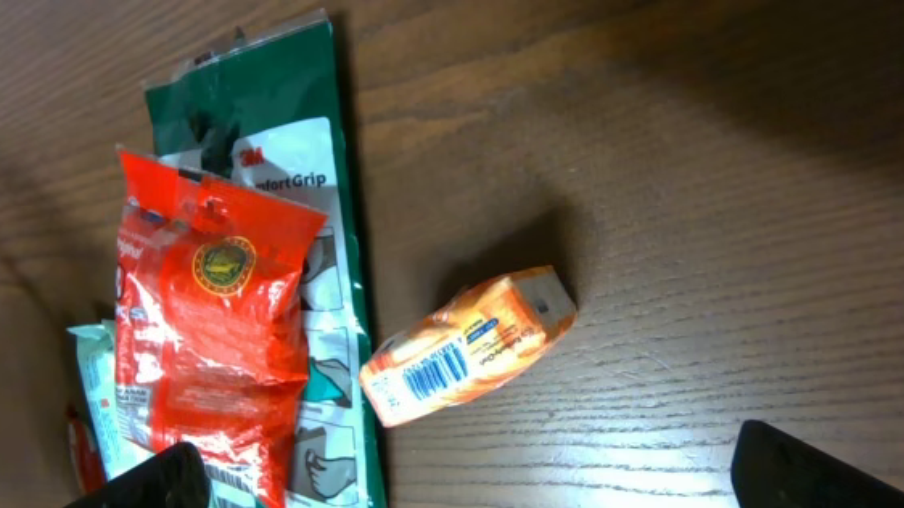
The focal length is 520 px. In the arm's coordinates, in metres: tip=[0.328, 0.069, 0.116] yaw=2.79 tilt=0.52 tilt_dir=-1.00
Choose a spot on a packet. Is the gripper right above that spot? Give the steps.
Packet: pixel (446, 362)
Going straight down, the gripper lands at: (589, 339)
Error right in the image ~ -0.038 m
Error up in the image ~ -0.001 m
Image right, in the arm's axes = (cos(yaw), sin(yaw)) = (cos(2.79), sin(2.79)) = (-0.939, 0.344)
Image up, in the arm's axes = (-sin(yaw), cos(yaw)) = (-0.344, -0.939)
Move = error right * image right + error up * image up = -0.038 * (-0.939, 0.344) + (-0.001) * (-0.344, -0.939) = (0.036, -0.012) m
New position = tip + move = (0.328, 0.069) + (0.036, -0.012) = (0.364, 0.057) m
Length of the move = sqrt(0.036**2 + (-0.012)**2) = 0.038 m
Lined up (within 0.02 m)? 0.038 >= 0.02, so no
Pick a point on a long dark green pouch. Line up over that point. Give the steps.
Long dark green pouch: pixel (245, 106)
Going straight down, the gripper lands at: (589, 339)
Error right in the image ~ -0.168 m
Error up in the image ~ 0.103 m
Image right, in the arm's axes = (cos(yaw), sin(yaw)) = (cos(2.79), sin(2.79)) = (-0.939, 0.344)
Image up, in the arm's axes = (-sin(yaw), cos(yaw)) = (-0.344, -0.939)
Move = error right * image right + error up * image up = -0.168 * (-0.939, 0.344) + 0.103 * (-0.344, -0.939) = (0.122, -0.155) m
New position = tip + move = (0.328, 0.069) + (0.122, -0.155) = (0.450, -0.086) m
Length of the move = sqrt(0.122**2 + (-0.155)**2) = 0.197 m
Lined up to begin with (within 0.02 m)? 0.197 >= 0.02, so no
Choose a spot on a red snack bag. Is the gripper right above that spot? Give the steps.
Red snack bag: pixel (216, 238)
Going straight down, the gripper lands at: (589, 339)
Error right in the image ~ -0.151 m
Error up in the image ~ 0.039 m
Image right, in the arm's axes = (cos(yaw), sin(yaw)) = (cos(2.79), sin(2.79)) = (-0.939, 0.344)
Image up, in the arm's axes = (-sin(yaw), cos(yaw)) = (-0.344, -0.939)
Move = error right * image right + error up * image up = -0.151 * (-0.939, 0.344) + 0.039 * (-0.344, -0.939) = (0.128, -0.089) m
New position = tip + move = (0.328, 0.069) + (0.128, -0.089) = (0.456, -0.020) m
Length of the move = sqrt(0.128**2 + (-0.089)**2) = 0.156 m
Lined up (within 0.02 m)? 0.156 >= 0.02, so no
